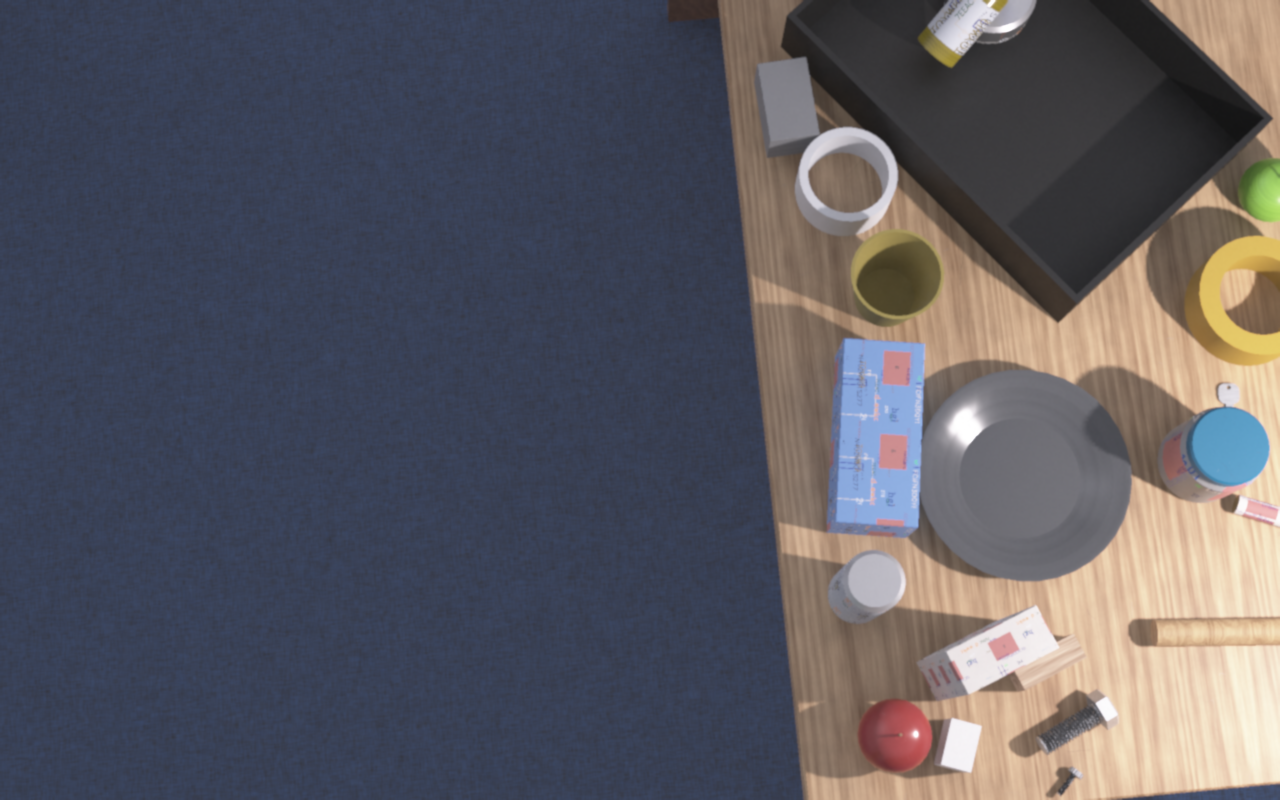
- Am I right that the can located at (866, 587) is closer to the camera than the spot at pixel (135, 775), or not?
- Yep.
- Am I right that the spot at pixel (687, 22) is closer to the camera than the block located at (957, 745), or not?
- Nope.
- Am I right that the spot at pixel (1127, 414) is closer to the camera than the spot at pixel (723, 121), or not?
- Yep.
- Am I right that the plate located at (1024, 475) is closer to the camera than the spot at pixel (772, 542), or not?
- Yep.
- Give me the range from the camera to the spot at pixel (1061, 5).
- 1.76 m.
- distance from camera to the spot at pixel (824, 82)?
- 1.73 m.
- Tell me how far it is between the block located at (957, 745) and the plate located at (1024, 475).
- 0.26 m.
